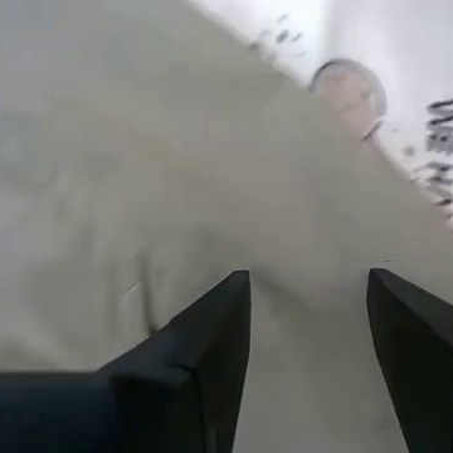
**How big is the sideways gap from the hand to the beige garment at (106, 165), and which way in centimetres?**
left 6.7

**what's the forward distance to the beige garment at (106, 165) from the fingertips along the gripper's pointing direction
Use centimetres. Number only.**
4.2

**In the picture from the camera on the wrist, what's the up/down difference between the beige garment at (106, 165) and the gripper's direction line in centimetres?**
up 2.7

